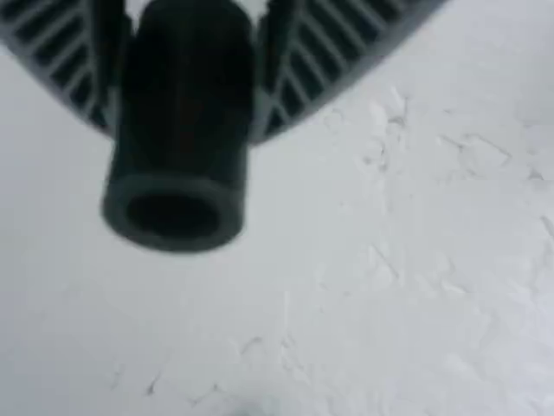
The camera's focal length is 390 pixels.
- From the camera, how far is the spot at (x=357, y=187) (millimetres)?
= 232
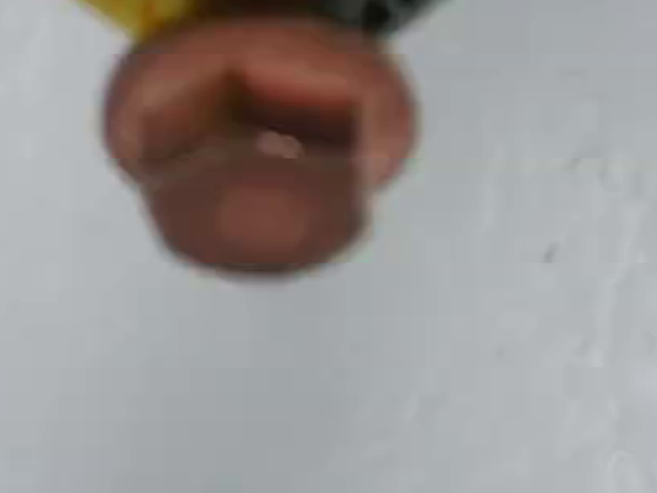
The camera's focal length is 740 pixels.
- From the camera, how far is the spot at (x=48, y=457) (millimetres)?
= 227
